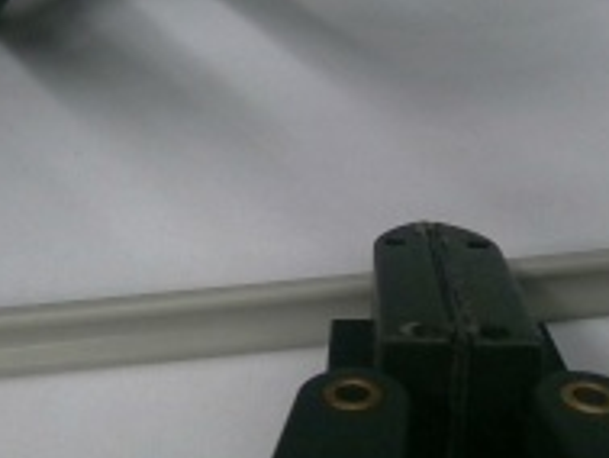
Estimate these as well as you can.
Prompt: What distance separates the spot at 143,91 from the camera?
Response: Maybe 0.144 m.

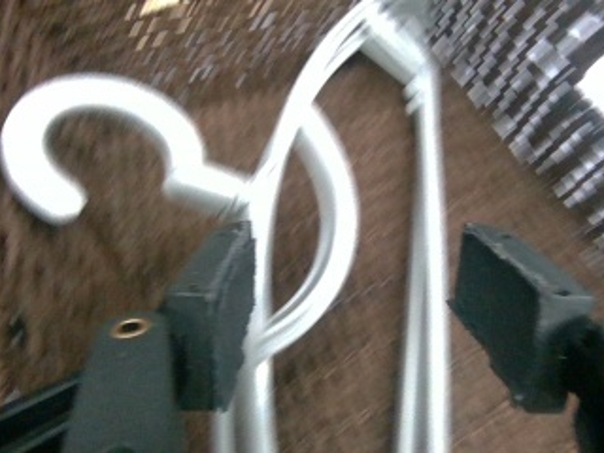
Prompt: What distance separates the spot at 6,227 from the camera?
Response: Maybe 0.121 m.

